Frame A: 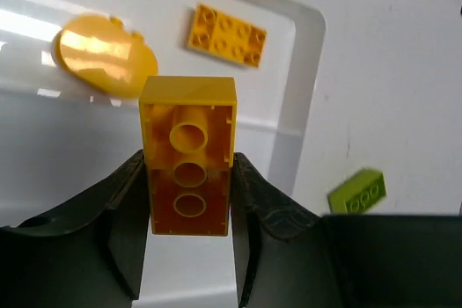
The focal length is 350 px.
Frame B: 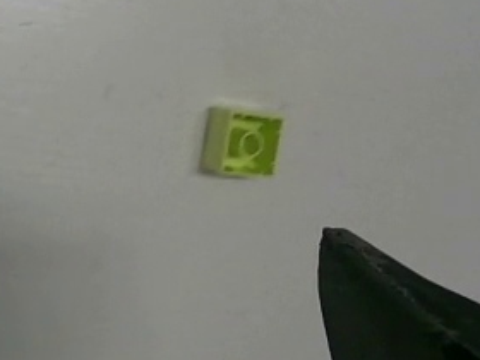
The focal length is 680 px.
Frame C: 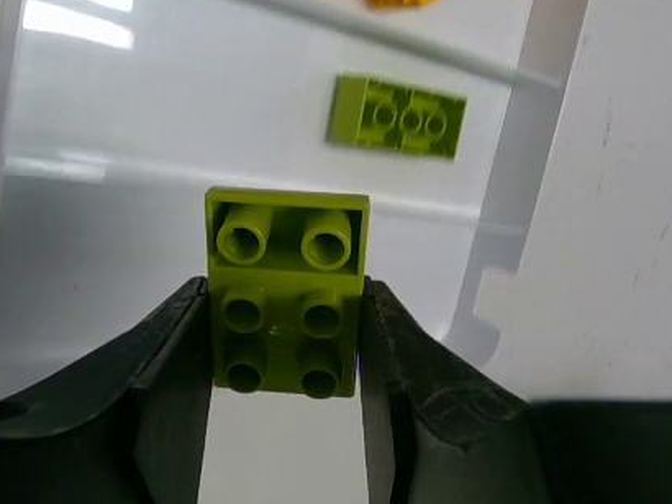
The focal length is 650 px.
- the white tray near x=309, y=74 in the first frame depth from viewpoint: 29.5 centimeters
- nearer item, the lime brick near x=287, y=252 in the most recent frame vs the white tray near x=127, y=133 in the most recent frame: the lime brick
